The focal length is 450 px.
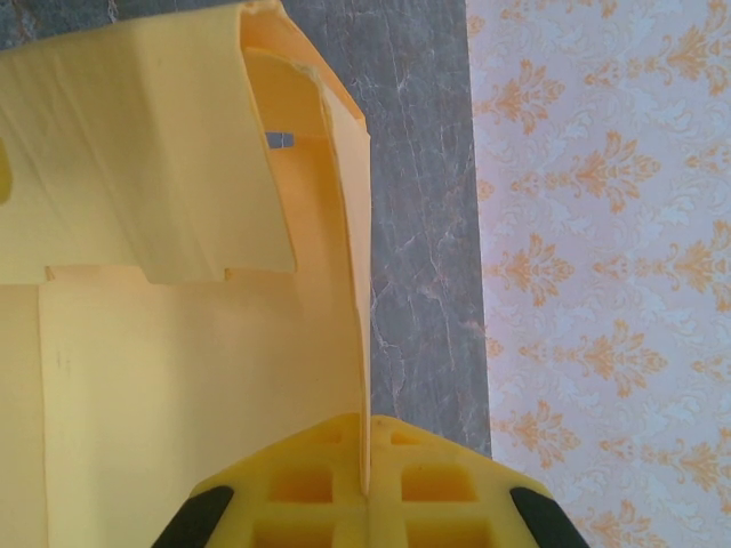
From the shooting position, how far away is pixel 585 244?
349 millimetres

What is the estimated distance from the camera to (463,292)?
34.9 cm

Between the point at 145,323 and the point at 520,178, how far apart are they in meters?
0.325

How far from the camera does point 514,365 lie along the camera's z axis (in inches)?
15.50

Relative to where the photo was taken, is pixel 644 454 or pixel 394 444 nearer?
pixel 394 444

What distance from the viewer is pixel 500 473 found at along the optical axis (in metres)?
0.068

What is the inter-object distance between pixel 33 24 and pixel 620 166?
34.7 cm

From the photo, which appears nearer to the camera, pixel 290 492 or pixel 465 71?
pixel 290 492

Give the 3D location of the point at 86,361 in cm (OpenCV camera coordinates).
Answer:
(-8.5, 2.7, 13.3)

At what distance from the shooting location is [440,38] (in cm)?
33.0

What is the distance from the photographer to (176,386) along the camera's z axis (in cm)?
13.8

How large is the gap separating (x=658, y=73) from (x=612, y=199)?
89 mm

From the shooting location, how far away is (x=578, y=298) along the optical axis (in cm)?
35.6

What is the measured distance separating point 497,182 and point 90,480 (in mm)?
349

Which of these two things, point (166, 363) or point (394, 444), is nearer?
point (394, 444)

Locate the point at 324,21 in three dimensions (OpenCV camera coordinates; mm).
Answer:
(-24, -133, 237)

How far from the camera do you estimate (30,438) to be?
13.2 cm
